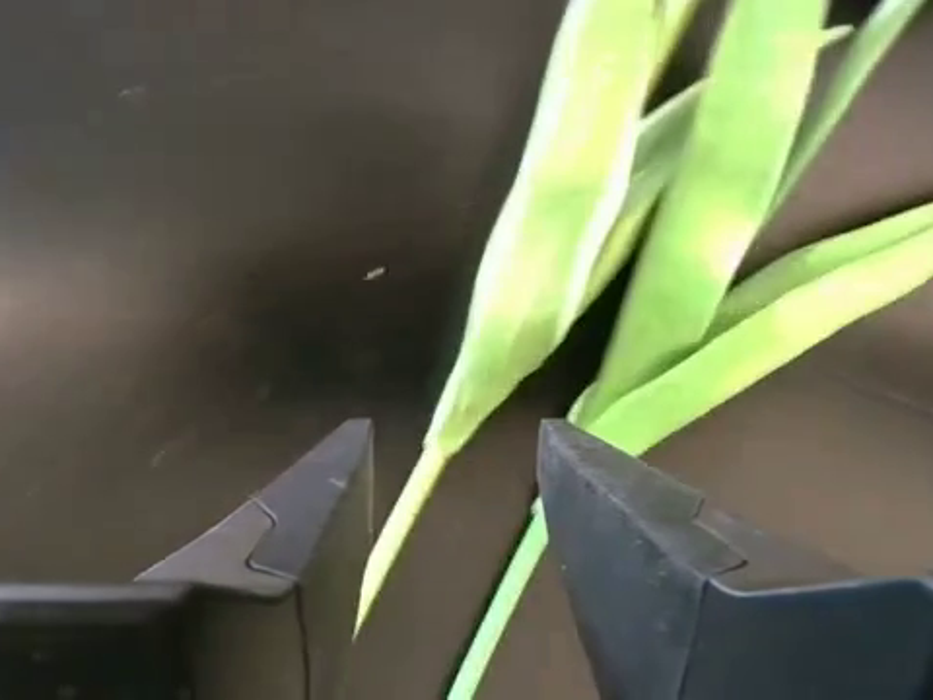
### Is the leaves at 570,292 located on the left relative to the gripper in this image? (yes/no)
No.

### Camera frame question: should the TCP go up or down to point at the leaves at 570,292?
Up.

